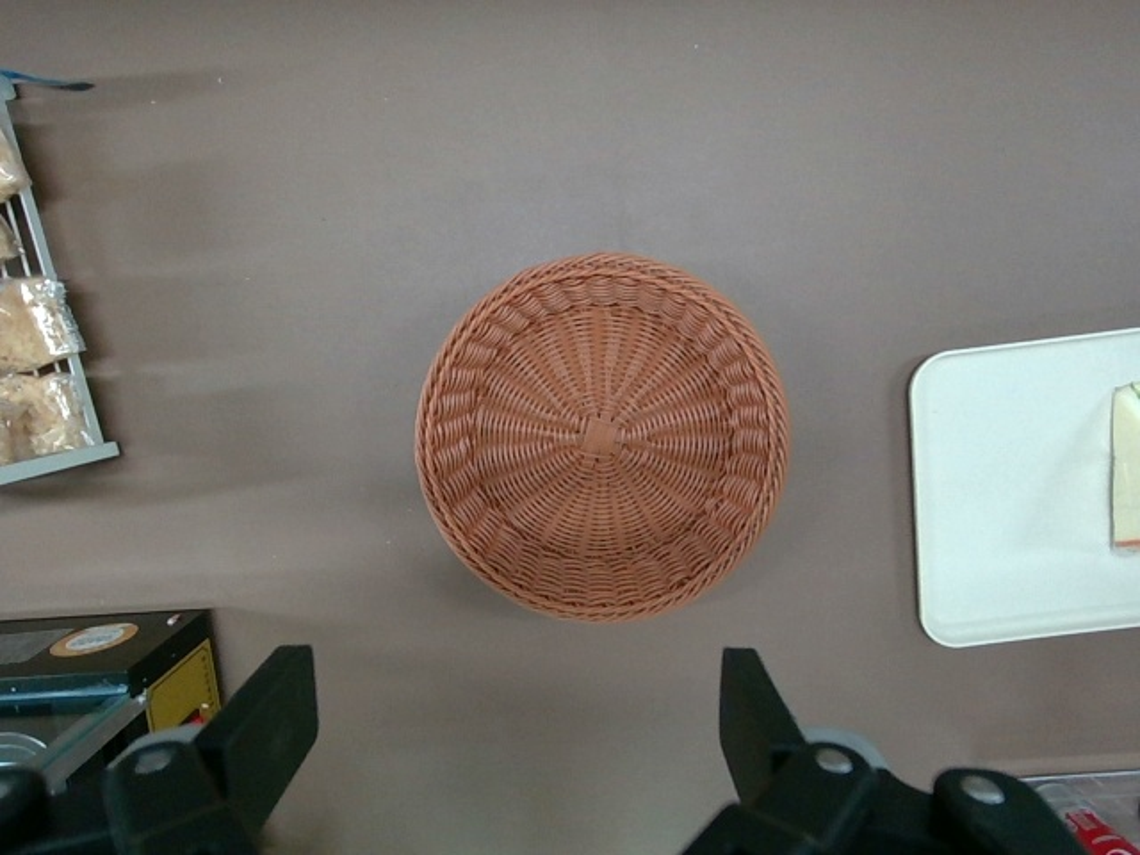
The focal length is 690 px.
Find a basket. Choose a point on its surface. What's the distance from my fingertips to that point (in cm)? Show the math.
Where the fingertips would meet: pixel (523, 658), depth ≈ 16.3 cm
Basket: pixel (602, 417), depth ≈ 58.5 cm
Ahead = object depth - fingertip depth = 58.5 - 16.3 = 42.2 cm
Right of the fingertips ≈ 3.6 cm
Down from the fingertips ≈ -6.9 cm
Total distance = √(ahead² + right² + down²) = √(42.2² + 3.6² + (-6.9)²) = 42.9 cm
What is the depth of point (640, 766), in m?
0.646
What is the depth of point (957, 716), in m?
0.635
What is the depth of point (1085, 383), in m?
0.586
